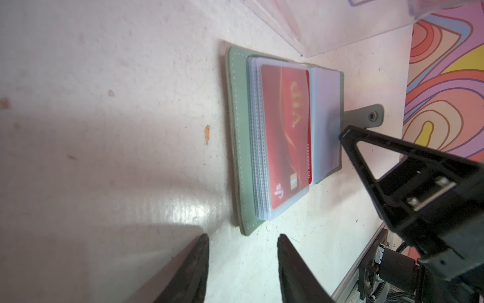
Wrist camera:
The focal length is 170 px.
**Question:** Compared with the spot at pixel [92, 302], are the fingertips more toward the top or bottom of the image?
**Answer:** top

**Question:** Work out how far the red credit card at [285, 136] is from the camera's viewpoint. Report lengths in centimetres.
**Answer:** 12.2 centimeters

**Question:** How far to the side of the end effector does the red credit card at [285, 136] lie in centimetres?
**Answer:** 3.2 centimeters to the right

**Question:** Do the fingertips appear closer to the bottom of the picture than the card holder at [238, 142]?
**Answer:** yes

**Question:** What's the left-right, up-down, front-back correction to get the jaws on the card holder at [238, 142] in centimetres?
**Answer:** 0.2 centimeters to the left; 4.6 centimeters up; 3.0 centimeters forward

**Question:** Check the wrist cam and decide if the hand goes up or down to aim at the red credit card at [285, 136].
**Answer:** up

